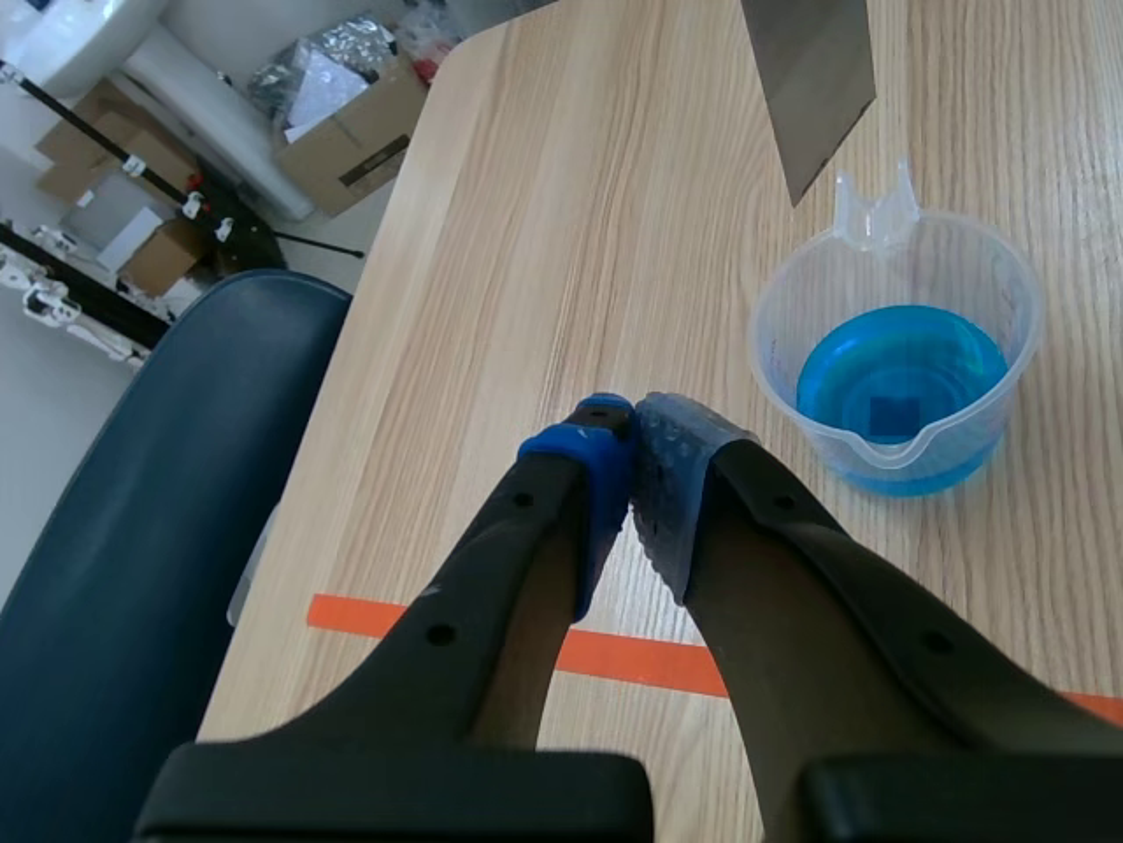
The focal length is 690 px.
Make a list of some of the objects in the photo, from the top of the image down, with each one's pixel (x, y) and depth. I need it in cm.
clear plastic bag: [427, 34]; 190.3 cm
gray metal blade: [815, 62]; 16.2 cm
cardboard box: [360, 148]; 200.5 cm
cardboard box: [79, 162]; 199.6 cm
cardboard box: [176, 246]; 192.5 cm
clear plastic measuring cup: [899, 338]; 28.5 cm
blue liquid: [883, 374]; 28.9 cm
dark blue chair: [116, 633]; 46.1 cm
orange tape strip: [672, 666]; 30.2 cm

